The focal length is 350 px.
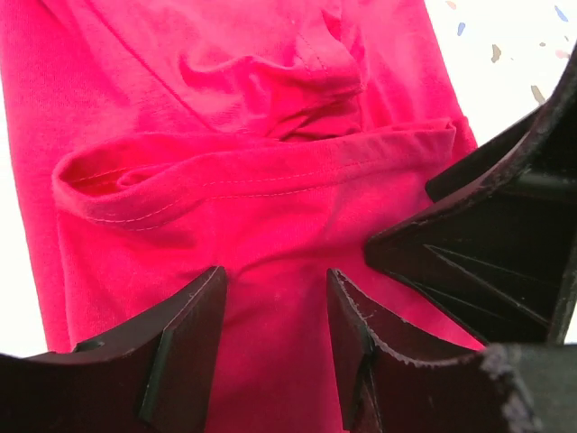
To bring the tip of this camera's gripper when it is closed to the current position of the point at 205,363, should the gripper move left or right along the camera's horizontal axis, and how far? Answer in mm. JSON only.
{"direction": "left", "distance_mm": 20}

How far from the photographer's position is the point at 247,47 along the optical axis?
0.167 m

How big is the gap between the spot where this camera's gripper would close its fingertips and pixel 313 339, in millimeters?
31

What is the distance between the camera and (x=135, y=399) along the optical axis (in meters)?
0.062

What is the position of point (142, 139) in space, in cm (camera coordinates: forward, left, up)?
(13.4, 5.8, 3.1)

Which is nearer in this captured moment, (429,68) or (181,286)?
(181,286)

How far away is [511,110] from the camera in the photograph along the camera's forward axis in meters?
0.251

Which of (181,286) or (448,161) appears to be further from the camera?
(448,161)

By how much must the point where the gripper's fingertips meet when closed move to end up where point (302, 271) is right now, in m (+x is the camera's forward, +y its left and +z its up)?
(0.004, -0.012, 0.002)

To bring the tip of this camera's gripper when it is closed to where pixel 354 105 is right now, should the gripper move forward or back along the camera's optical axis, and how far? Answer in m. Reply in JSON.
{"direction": "forward", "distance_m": 0.028}

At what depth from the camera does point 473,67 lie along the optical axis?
0.812ft

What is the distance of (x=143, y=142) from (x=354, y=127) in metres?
0.097

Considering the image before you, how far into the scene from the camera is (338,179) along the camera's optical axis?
158 mm

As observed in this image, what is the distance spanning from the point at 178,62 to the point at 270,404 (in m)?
0.150

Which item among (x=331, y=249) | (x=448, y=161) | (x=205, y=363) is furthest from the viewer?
(x=448, y=161)

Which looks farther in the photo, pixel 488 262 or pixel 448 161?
pixel 448 161

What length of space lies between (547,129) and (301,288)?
10.3 cm

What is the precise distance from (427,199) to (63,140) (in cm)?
17.2

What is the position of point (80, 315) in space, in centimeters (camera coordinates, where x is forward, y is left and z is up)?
(12.4, 7.6, -3.4)

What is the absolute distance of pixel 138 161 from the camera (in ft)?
0.444

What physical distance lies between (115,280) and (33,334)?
0.116ft

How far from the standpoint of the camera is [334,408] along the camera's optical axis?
14.8 centimetres

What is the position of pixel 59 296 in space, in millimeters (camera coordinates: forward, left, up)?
(127, 86, -28)

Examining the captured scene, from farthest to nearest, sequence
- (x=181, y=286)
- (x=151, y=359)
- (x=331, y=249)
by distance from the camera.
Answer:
(x=331, y=249) → (x=181, y=286) → (x=151, y=359)

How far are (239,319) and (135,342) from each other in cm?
6.8

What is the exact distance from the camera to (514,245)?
0.107 m

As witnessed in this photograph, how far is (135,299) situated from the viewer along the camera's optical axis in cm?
12.8
